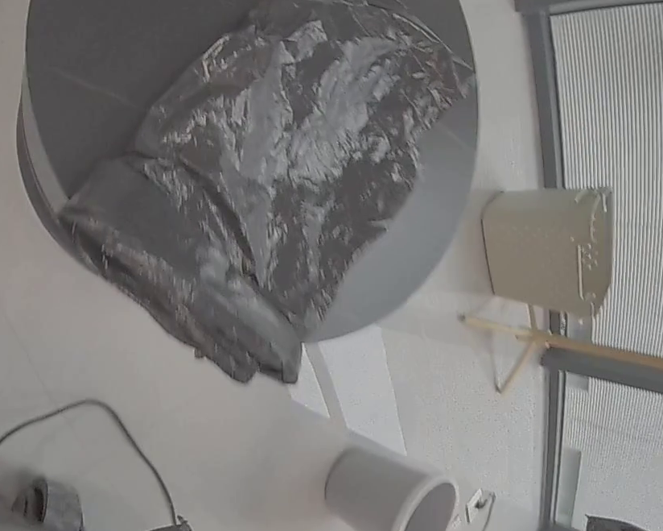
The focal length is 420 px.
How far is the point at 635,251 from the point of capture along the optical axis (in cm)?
139.4

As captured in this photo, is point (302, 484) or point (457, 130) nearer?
point (457, 130)

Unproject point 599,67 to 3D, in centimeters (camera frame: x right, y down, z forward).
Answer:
(94.1, -75.8, 127.5)

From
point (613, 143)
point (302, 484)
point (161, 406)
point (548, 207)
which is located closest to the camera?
point (161, 406)

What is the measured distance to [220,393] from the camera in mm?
706

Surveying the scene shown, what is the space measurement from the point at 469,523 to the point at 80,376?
5.073 feet

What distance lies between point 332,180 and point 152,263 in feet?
0.513

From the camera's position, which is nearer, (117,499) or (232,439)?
(117,499)

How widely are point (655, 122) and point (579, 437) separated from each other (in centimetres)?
155.6

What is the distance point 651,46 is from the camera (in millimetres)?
1110

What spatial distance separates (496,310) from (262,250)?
1.238m

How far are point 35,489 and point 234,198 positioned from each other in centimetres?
51.5

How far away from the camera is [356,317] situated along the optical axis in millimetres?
413

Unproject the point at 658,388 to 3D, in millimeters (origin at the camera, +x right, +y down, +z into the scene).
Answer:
(1319, 471, 1322)

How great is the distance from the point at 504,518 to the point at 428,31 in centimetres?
211.4

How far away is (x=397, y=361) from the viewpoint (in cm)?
102.4

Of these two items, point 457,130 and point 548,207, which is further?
point 548,207

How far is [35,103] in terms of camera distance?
0.219 metres

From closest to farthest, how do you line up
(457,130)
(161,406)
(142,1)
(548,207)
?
(142,1) < (457,130) < (161,406) < (548,207)

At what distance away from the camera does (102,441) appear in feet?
1.871

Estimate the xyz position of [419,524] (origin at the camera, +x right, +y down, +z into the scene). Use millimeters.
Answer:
(197, 608, 853)

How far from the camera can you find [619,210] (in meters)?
1.398

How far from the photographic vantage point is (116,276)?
246mm
